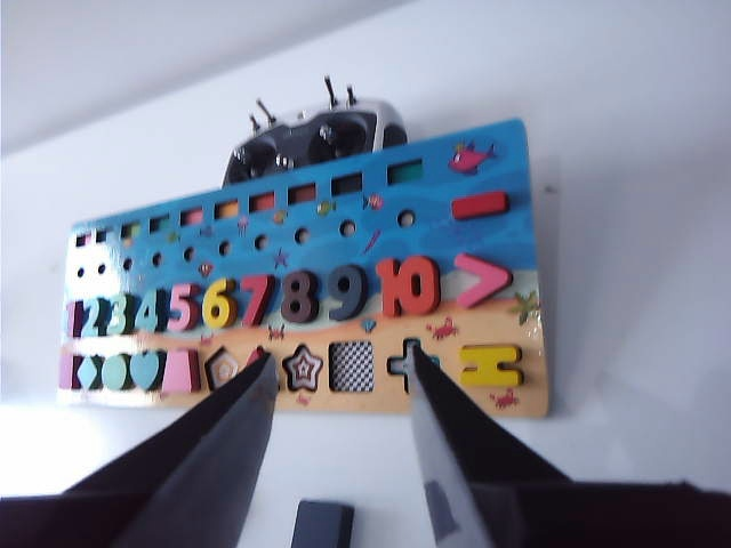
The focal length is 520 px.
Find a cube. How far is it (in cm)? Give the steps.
Location: (320, 525)
Edges: (295, 524), (352, 524)
Size in the image = 352 - 295 = 57 px
Physical size ≈ 3.4 cm
Distance from the camera = focal length * physical size / size in the image = 520 * 3.4 / 57 = 31.0 cm
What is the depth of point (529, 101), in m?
0.406
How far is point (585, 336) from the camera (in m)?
0.296
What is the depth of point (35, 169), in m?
0.796
